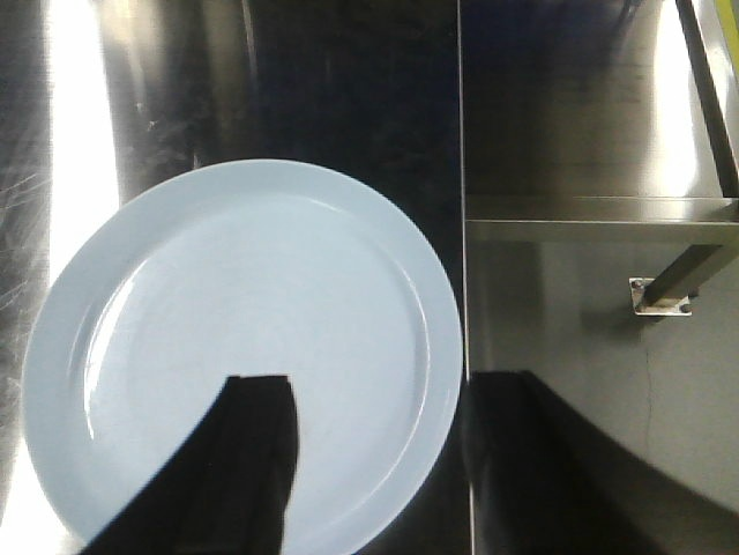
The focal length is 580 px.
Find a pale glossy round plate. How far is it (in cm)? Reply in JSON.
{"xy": [258, 266], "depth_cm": 28.0}
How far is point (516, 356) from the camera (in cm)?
103.8
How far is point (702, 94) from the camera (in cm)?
80.6
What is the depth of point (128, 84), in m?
0.34
